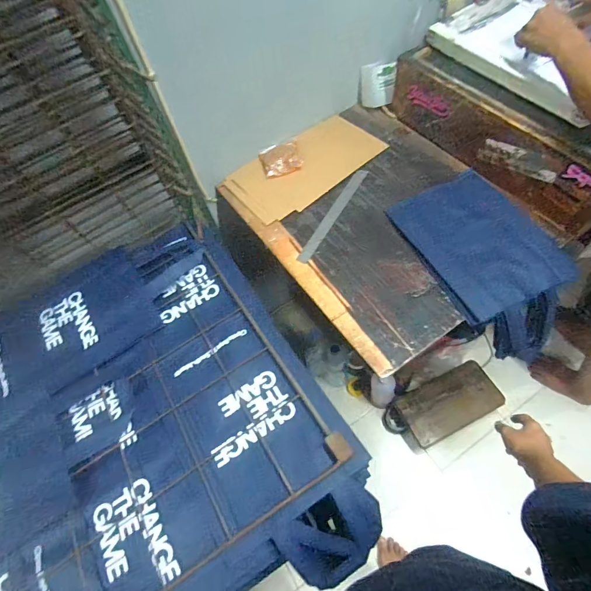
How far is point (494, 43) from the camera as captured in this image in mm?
983

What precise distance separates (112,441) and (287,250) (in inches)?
20.72

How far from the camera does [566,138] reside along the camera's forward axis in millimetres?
724

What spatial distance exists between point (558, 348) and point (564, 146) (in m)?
0.90

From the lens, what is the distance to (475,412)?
1.36 metres

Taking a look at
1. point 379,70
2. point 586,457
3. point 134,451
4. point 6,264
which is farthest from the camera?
point 586,457

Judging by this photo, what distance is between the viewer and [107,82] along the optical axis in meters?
0.62

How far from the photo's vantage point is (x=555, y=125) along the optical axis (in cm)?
74.7

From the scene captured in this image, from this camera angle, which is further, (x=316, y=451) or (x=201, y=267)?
(x=201, y=267)

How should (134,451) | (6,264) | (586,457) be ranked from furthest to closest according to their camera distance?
(586,457)
(6,264)
(134,451)

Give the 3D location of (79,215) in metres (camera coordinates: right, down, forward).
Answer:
(-0.422, -0.157, 0.727)

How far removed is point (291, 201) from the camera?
963mm

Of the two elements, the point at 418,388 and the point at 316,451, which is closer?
the point at 316,451

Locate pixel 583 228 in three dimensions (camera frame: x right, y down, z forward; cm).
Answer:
(60.6, -14.1, 78.3)

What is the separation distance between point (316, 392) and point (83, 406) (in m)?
0.42

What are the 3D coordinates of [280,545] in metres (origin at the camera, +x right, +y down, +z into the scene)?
(-0.023, 0.364, 0.543)

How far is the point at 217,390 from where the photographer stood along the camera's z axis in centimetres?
64.3

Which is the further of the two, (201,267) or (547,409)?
(547,409)

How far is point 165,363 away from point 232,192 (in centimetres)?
52.6

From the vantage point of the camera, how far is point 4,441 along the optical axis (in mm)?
657

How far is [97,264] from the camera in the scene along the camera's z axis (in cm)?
78.4

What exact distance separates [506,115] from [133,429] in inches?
38.02

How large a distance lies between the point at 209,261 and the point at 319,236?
0.893 feet
